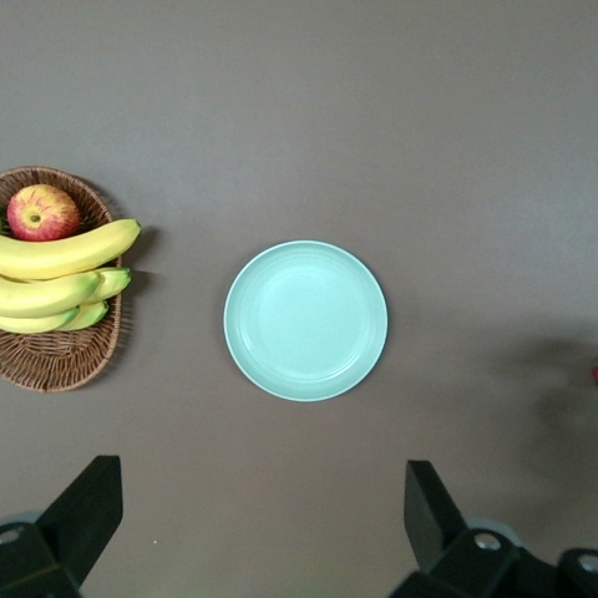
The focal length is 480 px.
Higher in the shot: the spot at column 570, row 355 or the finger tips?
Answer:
The spot at column 570, row 355.
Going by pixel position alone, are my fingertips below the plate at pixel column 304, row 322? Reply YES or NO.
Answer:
YES.
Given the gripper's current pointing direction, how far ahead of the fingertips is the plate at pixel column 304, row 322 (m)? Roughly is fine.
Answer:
~0.45 m.
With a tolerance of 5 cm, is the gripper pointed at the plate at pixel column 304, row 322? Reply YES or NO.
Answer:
YES.
